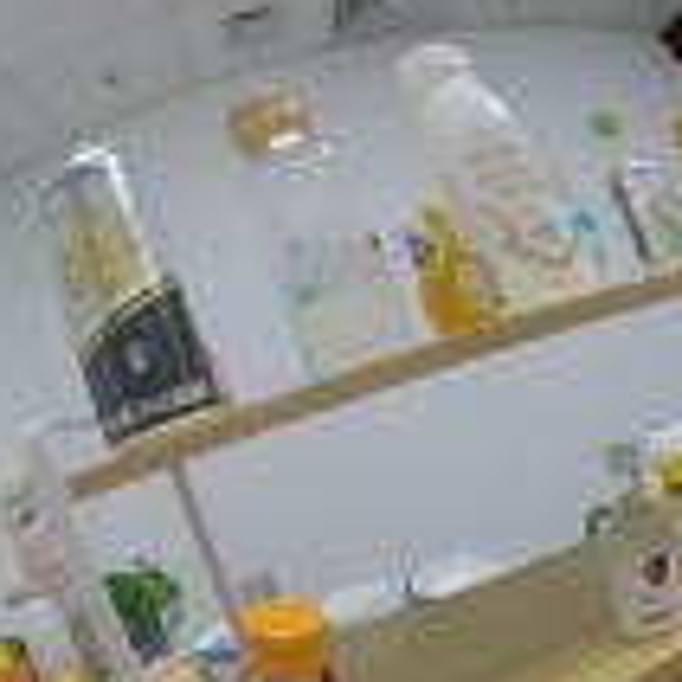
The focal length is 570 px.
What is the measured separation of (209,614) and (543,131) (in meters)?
2.496

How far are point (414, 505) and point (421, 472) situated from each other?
12.3 centimetres

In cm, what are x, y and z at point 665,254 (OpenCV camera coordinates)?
(16.7, -5.6, 25.3)

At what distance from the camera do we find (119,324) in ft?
0.716

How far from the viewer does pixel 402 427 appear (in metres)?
2.061

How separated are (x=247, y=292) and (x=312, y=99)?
912 mm

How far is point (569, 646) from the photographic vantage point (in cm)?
24.9

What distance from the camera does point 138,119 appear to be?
7.281 feet

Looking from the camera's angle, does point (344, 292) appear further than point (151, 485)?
No

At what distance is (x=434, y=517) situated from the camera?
6.625ft

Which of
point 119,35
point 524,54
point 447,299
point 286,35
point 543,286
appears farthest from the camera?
point 524,54

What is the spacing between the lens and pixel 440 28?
7.702 ft

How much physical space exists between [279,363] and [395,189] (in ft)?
2.751

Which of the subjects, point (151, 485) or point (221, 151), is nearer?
point (151, 485)

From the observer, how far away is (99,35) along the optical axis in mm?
1643

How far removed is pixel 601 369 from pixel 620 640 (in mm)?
2114

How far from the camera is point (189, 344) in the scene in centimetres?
23.3

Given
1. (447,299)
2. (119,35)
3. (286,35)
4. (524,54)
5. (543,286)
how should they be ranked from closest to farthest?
(543,286) → (447,299) → (119,35) → (286,35) → (524,54)

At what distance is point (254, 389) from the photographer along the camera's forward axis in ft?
6.748

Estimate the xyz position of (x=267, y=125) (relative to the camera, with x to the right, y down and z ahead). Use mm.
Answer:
(-31, -105, 253)

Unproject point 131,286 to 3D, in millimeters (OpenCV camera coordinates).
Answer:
(-85, -26, 223)

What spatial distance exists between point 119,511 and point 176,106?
1728 millimetres

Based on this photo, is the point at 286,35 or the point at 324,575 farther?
the point at 286,35
